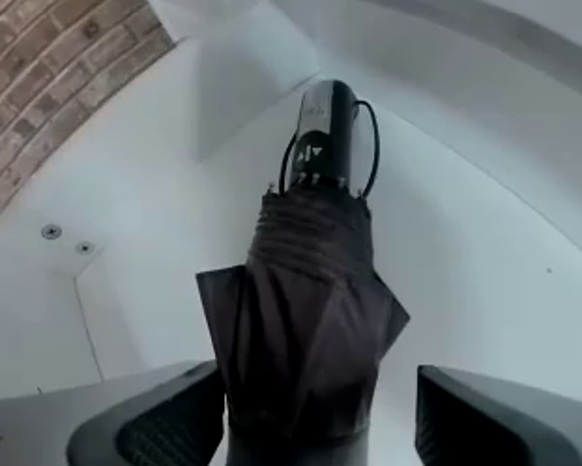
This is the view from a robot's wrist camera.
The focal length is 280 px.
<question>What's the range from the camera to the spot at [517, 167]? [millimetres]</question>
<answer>231 mm or so.</answer>
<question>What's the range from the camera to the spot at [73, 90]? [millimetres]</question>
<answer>519 mm or so.</answer>
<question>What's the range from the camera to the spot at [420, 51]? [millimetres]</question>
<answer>230 mm or so.</answer>
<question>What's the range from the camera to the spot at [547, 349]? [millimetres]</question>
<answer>202 mm or so.</answer>
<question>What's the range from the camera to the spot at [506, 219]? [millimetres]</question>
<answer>252 mm or so.</answer>
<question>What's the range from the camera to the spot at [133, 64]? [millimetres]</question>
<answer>567 mm or so.</answer>
